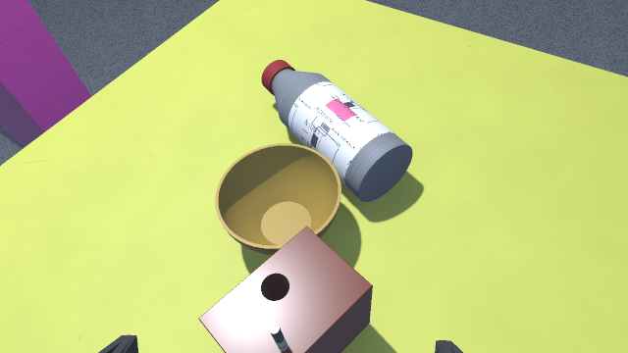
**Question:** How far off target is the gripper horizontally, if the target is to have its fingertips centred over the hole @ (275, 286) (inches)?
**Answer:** 2.0

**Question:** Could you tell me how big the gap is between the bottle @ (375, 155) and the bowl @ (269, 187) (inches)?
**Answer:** 0.3

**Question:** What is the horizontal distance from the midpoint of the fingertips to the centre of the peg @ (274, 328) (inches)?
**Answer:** 0.9

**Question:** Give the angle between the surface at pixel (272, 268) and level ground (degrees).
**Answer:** 1

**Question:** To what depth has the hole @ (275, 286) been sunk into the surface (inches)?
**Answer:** 1.2

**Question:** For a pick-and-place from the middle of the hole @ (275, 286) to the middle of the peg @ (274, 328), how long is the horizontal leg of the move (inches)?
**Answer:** 1.2

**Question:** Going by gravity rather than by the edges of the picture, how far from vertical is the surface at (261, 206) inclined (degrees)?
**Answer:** 42

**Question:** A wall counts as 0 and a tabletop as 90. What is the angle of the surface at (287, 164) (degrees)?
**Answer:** 23

